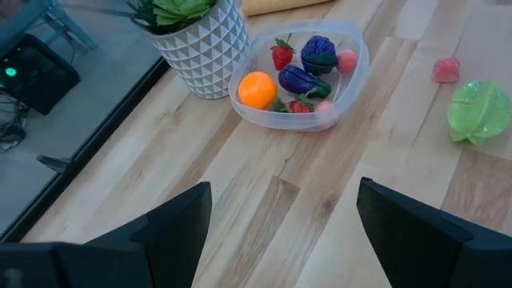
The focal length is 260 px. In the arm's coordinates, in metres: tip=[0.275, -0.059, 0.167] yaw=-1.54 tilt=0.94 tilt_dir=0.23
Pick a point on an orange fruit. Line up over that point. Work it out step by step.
Orange fruit: at (257, 87)
Spot straight below the gripper: (317, 260)
Offset right in the picture ≈ -0.049 m
Offset up in the picture ≈ 0.204 m
Picture right, in the arm's axes = (cos(yaw), sin(yaw)) = (cos(-1.54), sin(-1.54)) = (0.031, -1.000)
Picture up, in the arm's axes = (-sin(yaw), cos(yaw)) = (1.000, 0.031)
Move = offset right × picture right + offset up × picture up = -0.049 × (0.031, -1.000) + 0.204 × (1.000, 0.031) = (0.202, 0.055) m
Goal = tip + move = (0.275, -0.059) + (0.202, 0.055) = (0.477, -0.004) m
Length of the move = √(0.202² + 0.055²) = 0.209 m
Lined up to begin with (within 0.02 m)? 0.209 ≥ 0.02, so no
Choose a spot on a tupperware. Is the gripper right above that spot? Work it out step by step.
Tupperware: at (342, 32)
Spot straight below the gripper: (317, 260)
Offset right in the picture ≈ 0.070 m
Offset up in the picture ≈ 0.274 m
Picture right, in the arm's axes = (cos(yaw), sin(yaw)) = (cos(-1.54), sin(-1.54)) = (0.031, -1.000)
Picture up, in the arm's axes = (-sin(yaw), cos(yaw)) = (1.000, 0.031)
Move = offset right × picture right + offset up × picture up = 0.070 × (0.031, -1.000) + 0.274 × (1.000, 0.031) = (0.276, -0.062) m
Goal = tip + move = (0.275, -0.059) + (0.276, -0.062) = (0.551, -0.121) m
Length of the move = √(0.276² + (-0.062)²) = 0.283 m
Lined up (within 0.02 m)? 0.283 ≥ 0.02, so no
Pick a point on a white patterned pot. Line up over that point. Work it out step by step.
White patterned pot: at (202, 50)
Spot straight below the gripper: (317, 260)
Offset right in the picture ≈ -0.114 m
Offset up in the picture ≈ 0.252 m
Picture right, in the arm's axes = (cos(yaw), sin(yaw)) = (cos(-1.54), sin(-1.54)) = (0.031, -1.000)
Picture up, in the arm's axes = (-sin(yaw), cos(yaw)) = (1.000, 0.031)
Move = offset right × picture right + offset up × picture up = -0.114 × (0.031, -1.000) + 0.252 × (1.000, 0.031) = (0.248, 0.122) m
Goal = tip + move = (0.275, -0.059) + (0.248, 0.122) = (0.523, 0.063) m
Length of the move = √(0.248² + 0.122²) = 0.276 m
Lined up to begin with (within 0.02 m)? 0.276 ≥ 0.02, so no
